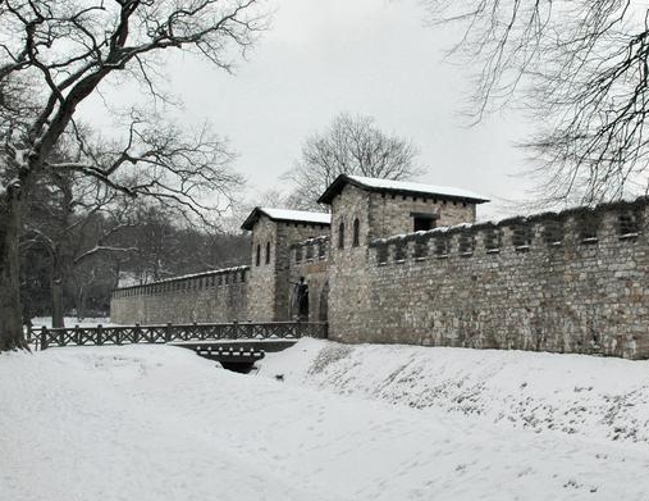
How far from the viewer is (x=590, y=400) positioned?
12.0 metres

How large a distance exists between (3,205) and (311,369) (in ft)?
34.9

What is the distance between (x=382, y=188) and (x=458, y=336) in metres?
6.66

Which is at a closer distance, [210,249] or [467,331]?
[467,331]

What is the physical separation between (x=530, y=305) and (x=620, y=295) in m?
2.53

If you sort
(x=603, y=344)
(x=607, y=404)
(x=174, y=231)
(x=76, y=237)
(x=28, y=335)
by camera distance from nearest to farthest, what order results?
(x=607, y=404), (x=603, y=344), (x=28, y=335), (x=76, y=237), (x=174, y=231)

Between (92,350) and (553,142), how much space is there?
2031 centimetres

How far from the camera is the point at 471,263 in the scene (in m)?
17.7

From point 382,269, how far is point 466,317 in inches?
189

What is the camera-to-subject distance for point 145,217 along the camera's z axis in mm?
38705

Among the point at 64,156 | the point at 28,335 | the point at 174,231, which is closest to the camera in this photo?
the point at 28,335

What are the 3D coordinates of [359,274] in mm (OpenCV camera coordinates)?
(1199, 839, 23383)

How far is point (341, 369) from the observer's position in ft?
68.9

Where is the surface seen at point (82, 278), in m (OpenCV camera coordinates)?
(-20.06, 2.34, 56.68)

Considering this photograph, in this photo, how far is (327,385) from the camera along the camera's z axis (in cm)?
2058

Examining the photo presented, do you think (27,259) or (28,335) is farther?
(27,259)

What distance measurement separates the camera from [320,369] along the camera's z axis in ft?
72.9

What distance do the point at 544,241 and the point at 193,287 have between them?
89.4 ft

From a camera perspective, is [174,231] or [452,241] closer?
[452,241]

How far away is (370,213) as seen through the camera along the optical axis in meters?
23.0

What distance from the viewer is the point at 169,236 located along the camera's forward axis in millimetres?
52562

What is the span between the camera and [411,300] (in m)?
20.4

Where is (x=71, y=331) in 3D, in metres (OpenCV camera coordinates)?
(-9.25, 2.94, 24.97)
